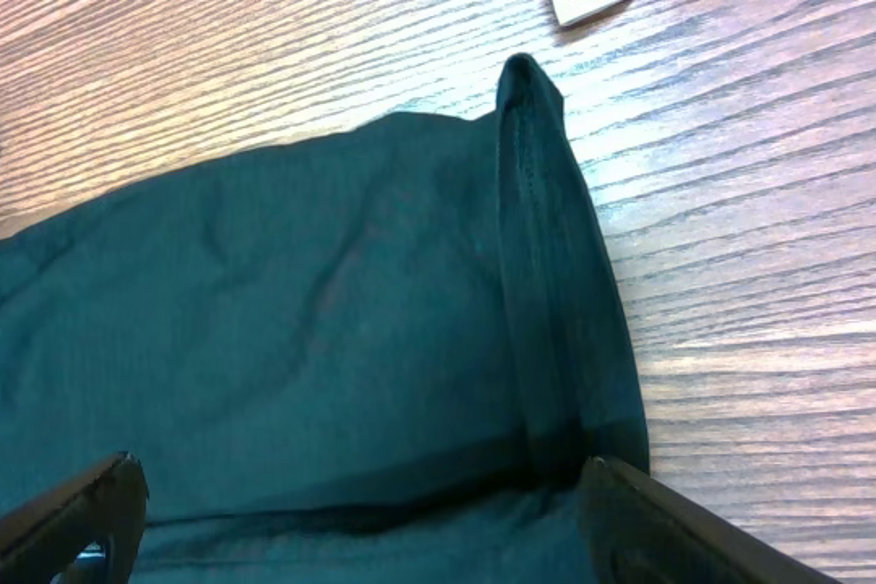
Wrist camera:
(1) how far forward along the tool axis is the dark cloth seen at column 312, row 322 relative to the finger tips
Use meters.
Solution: Something like 0.143m.
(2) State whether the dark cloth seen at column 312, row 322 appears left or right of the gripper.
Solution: Easy: left.
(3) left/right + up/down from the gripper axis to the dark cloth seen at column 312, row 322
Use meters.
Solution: Move 0.023m to the left and 0.044m down.
